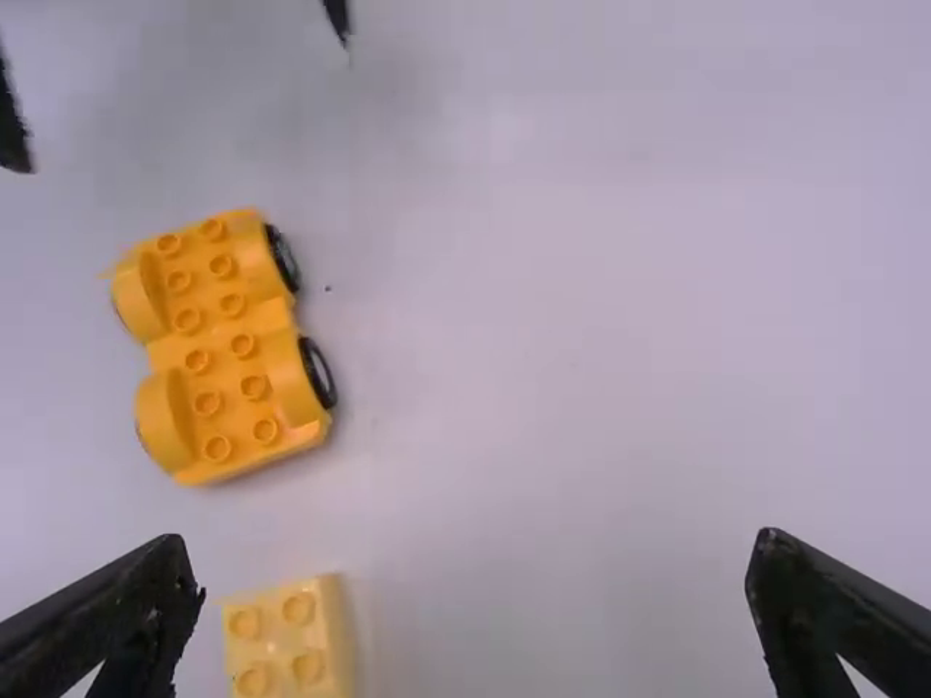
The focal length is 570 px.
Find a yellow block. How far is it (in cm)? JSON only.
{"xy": [285, 633], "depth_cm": 16.8}
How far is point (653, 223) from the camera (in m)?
0.228
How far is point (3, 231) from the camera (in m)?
0.235
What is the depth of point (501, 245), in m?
0.227
